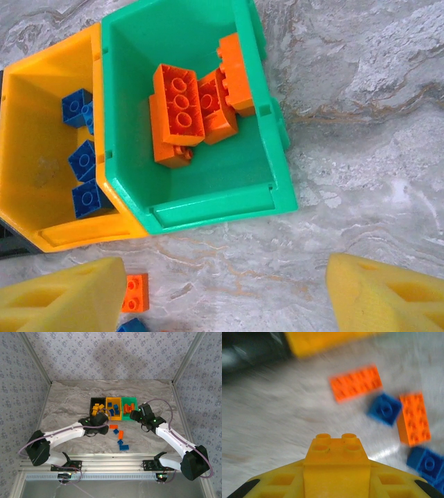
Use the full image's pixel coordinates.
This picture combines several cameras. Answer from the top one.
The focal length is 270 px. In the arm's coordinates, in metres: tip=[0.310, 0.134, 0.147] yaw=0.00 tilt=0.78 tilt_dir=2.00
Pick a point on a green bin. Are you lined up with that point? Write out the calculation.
Green bin: pixel (207, 207)
Where the gripper would land, going straight down: (289, 250)
Gap right in the picture ~ -0.050 m
Gap up in the picture ~ 0.031 m
Picture right, in the arm's axes = (cos(yaw), sin(yaw)) = (cos(0.00), sin(0.00)) = (1.000, 0.000)
Picture up, in the arm's axes = (-sin(yaw), cos(yaw)) = (0.000, 1.000)
Move = gap right * picture right + gap up * picture up = -0.050 * (1.000, 0.000) + 0.031 * (0.000, 1.000) = (-0.050, 0.031) m
New position = tip + move = (0.310, 0.134) + (-0.050, 0.031) = (0.260, 0.165) m
Distance to move = sqrt((-0.050)**2 + 0.031**2) = 0.059 m
Lined up (within 0.02 m)? 0.059 >= 0.02, so no
